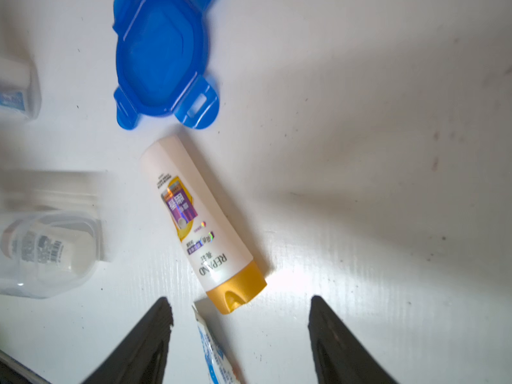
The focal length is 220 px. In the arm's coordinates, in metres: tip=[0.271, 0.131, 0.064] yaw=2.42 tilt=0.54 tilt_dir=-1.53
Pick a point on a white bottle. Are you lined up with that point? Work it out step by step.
White bottle: at (221, 260)
Spot straight below the gripper: (270, 257)
Error right in the picture ≈ -0.026 m
Error up in the picture ≈ 0.002 m
Picture right, in the arm's axes = (cos(yaw), sin(yaw)) = (cos(2.42), sin(2.42)) = (-0.751, 0.661)
Picture up, in the arm's axes = (-sin(yaw), cos(yaw)) = (-0.661, -0.751)
Move = error right · picture right + error up · picture up = -0.026 · (-0.751, 0.661) + 0.002 · (-0.661, -0.751) = (0.018, -0.019) m
New position = tip + move = (0.271, 0.131) + (0.018, -0.019) = (0.289, 0.112) m
Distance to move = √(0.018² + (-0.019)²) = 0.026 m
Lined up (within 0.02 m)? 0.026 ≥ 0.02, so no
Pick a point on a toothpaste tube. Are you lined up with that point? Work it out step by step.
Toothpaste tube: at (219, 365)
Spot straight below the gripper: (270, 257)
Error right in the picture ≈ -0.038 m
Error up in the picture ≈ -0.084 m
Picture right, in the arm's axes = (cos(yaw), sin(yaw)) = (cos(2.42), sin(2.42)) = (-0.751, 0.661)
Picture up, in the arm's axes = (-sin(yaw), cos(yaw)) = (-0.661, -0.751)
Move = error right · picture right + error up · picture up = -0.038 · (-0.751, 0.661) + (-0.084) · (-0.661, -0.751) = (0.084, 0.038) m
New position = tip + move = (0.271, 0.131) + (0.084, 0.038) = (0.355, 0.169) m
Distance to move = √(0.084² + 0.038²) = 0.092 m
Lined up (within 0.02 m)? 0.092 ≥ 0.02, so no
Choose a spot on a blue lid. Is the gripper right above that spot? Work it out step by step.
Blue lid: at (158, 26)
Spot straight below the gripper: (270, 257)
Error right in the picture ≈ -0.082 m
Error up in the picture ≈ 0.153 m
Picture right, in the arm's axes = (cos(yaw), sin(yaw)) = (cos(2.42), sin(2.42)) = (-0.751, 0.661)
Picture up, in the arm's axes = (-sin(yaw), cos(yaw)) = (-0.661, -0.751)
Move = error right · picture right + error up · picture up = -0.082 · (-0.751, 0.661) + 0.153 · (-0.661, -0.751) = (-0.040, -0.169) m
New position = tip + move = (0.271, 0.131) + (-0.040, -0.169) = (0.231, -0.038) m
Distance to move = √((-0.040)² + (-0.169)²) = 0.174 m
Lined up (within 0.02 m)? 0.174 ≥ 0.02, so no
